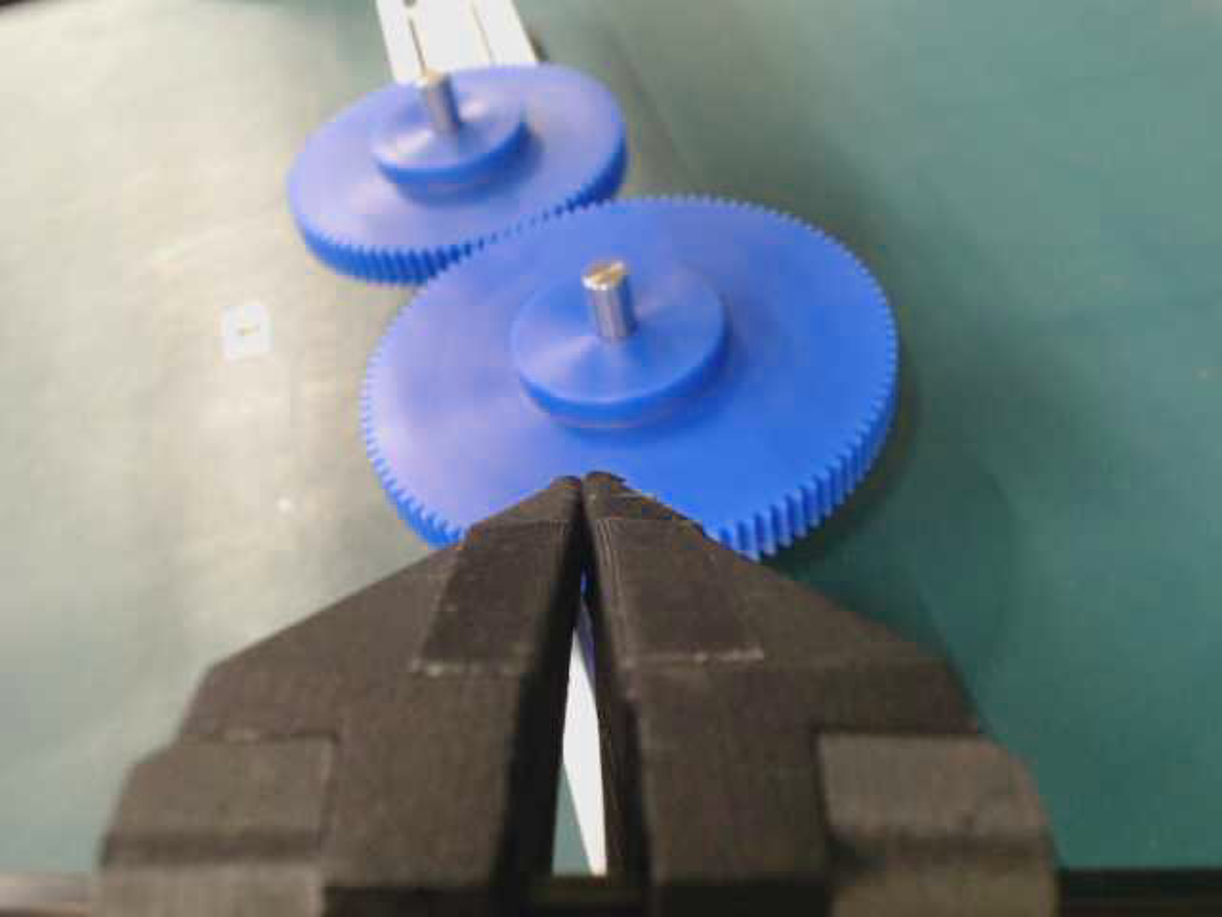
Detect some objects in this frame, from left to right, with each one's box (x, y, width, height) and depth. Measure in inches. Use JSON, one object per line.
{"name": "blue plastic gear", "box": [288, 65, 338, 218], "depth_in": 16.6}
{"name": "blue plastic gear", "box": [363, 199, 534, 359], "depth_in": 12.9}
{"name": "metal pin", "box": [416, 69, 46, 65], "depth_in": 16.2}
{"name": "metal pin", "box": [582, 260, 54, 80], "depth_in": 12.7}

